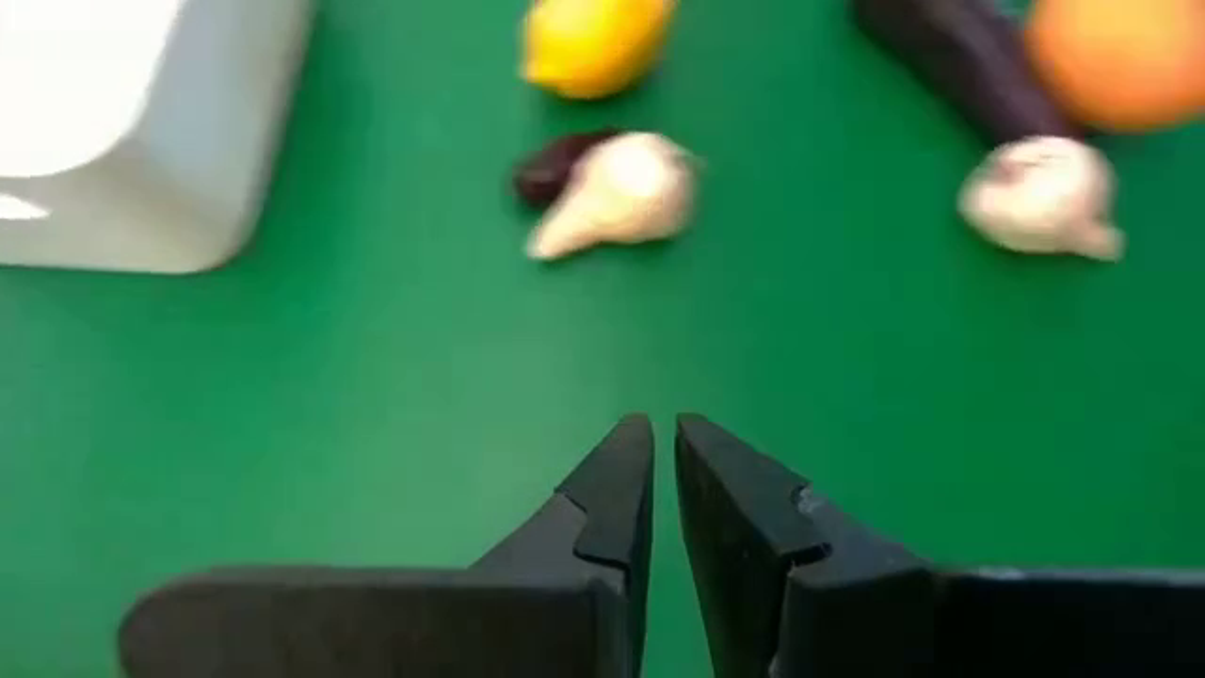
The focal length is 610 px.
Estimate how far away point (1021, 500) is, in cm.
23.7
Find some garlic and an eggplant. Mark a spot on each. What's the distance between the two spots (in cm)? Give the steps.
Garlic: at (1036, 200), depth: about 23.5 cm
Eggplant: at (541, 176), depth: about 25.4 cm
Gap in the image plane: about 19.5 cm
Depth gap = 25.4 - 23.5 = 1.9 cm
Distance = sqrt(gap in the image plane^2 + depth gap^2) = sqrt(19.5^2 + 1.9^2) = 19.6 cm
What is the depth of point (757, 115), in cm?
29.2
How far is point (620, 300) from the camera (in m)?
0.256
